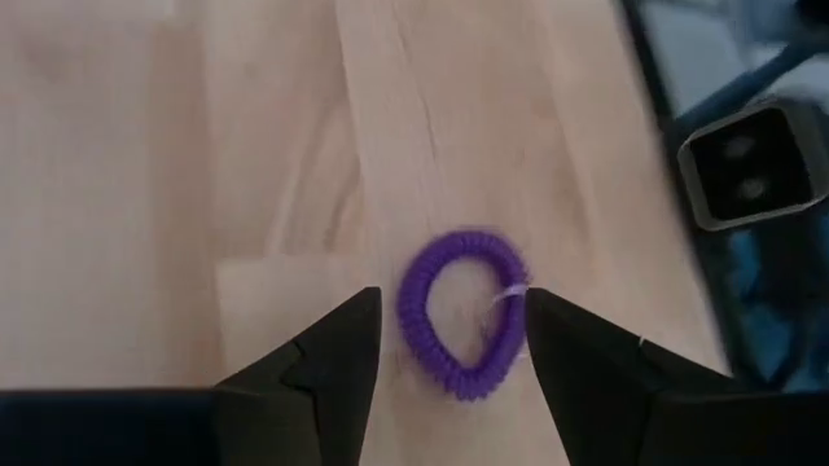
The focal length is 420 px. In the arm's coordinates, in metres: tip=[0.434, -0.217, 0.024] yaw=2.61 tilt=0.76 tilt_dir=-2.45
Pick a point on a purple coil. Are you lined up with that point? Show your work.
Purple coil: pixel (470, 382)
Spot straight below the gripper: (425, 324)
Offset right in the picture ≈ 0.015 m
Offset up in the picture ≈ -0.018 m
Picture right, in the arm's axes = (cos(yaw), sin(yaw)) = (cos(2.61), sin(2.61)) = (-0.862, 0.507)
Picture up, in the arm's axes = (-sin(yaw), cos(yaw)) = (-0.507, -0.862)
Move = offset right × picture right + offset up × picture up = 0.015 × (-0.862, 0.507) + (-0.018) × (-0.507, -0.862) = (-0.004, 0.023) m
Target = tip + move = (0.434, -0.217) + (-0.004, 0.023) = (0.430, -0.194) m
Distance to move = √((-0.004)² + 0.023²) = 0.023 m
Lined up (within 0.02 m)? 0.023 ≥ 0.02, so no
